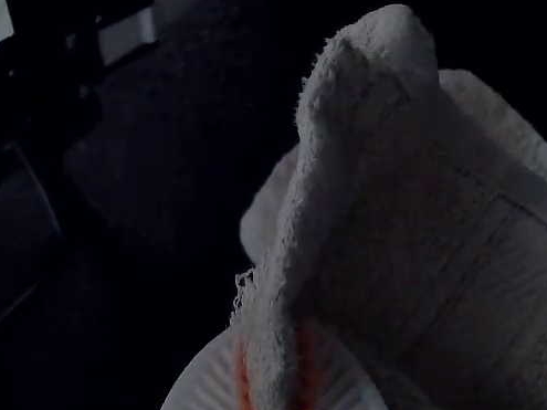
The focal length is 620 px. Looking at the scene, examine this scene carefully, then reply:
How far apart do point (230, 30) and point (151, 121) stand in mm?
63

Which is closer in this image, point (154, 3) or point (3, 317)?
point (154, 3)

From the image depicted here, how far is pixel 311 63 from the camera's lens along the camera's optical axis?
263mm

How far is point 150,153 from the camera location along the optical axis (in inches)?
12.06

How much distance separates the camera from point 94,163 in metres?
0.333

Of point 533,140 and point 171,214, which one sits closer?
point 533,140

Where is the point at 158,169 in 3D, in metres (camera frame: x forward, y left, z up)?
(0.300, 0.057, 0.018)

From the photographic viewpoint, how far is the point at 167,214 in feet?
0.939

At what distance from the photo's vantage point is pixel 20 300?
0.339 m

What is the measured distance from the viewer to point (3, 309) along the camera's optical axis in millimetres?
351

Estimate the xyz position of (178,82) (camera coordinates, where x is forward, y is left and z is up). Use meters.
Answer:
(0.311, 0.049, 0.064)

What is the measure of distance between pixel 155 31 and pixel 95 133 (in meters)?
0.179

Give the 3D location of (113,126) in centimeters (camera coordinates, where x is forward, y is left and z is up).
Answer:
(33.3, 9.0, 4.5)

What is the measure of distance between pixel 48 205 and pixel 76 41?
0.676 feet

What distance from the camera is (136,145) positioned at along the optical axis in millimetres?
315

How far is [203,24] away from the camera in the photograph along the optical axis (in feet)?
1.029

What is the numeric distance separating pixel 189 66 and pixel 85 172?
0.087 m

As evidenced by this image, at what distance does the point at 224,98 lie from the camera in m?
0.287

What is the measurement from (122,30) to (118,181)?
155 mm

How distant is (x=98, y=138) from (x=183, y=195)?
3.41 inches

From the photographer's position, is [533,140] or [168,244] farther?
[168,244]
